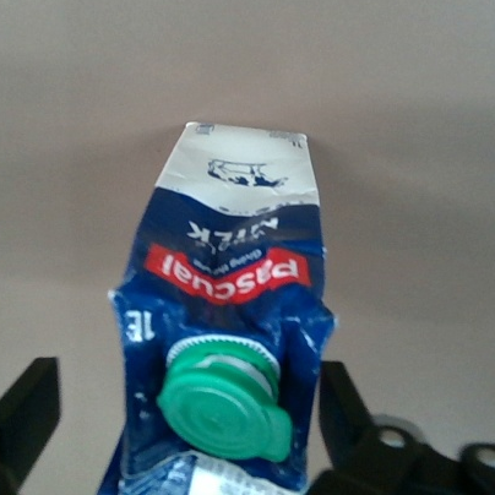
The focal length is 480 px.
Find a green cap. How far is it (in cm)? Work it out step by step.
Position in the image: (217, 400)
Edge pixels: (161, 393), (277, 400)
Apparent size = sqrt((277 - 161)**2 + (400 - 393)**2) = 116 px
Actual size ~ 2.9 cm
Distance from the camera = focal length * actual size / apparent size = 480 * 2.9 / 116 = 12.0 cm
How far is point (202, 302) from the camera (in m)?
0.133
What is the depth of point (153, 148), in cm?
30.1
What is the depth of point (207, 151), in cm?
24.9
